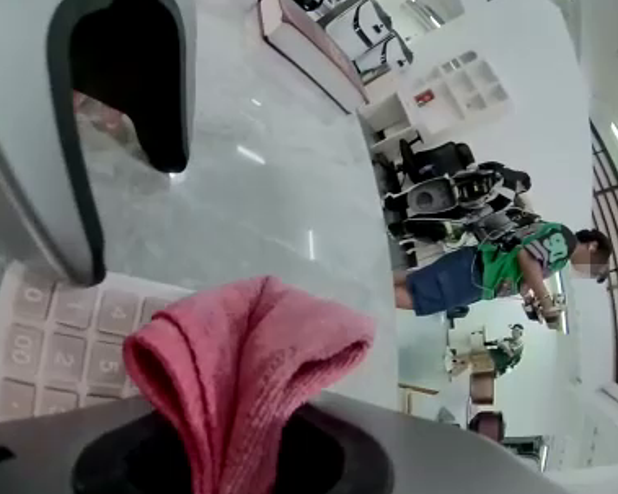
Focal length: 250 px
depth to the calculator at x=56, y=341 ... 60 mm
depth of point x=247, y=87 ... 227 mm
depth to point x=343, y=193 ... 331 mm
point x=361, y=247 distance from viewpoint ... 333 mm
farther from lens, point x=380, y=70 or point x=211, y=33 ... point x=380, y=70
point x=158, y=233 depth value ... 122 mm
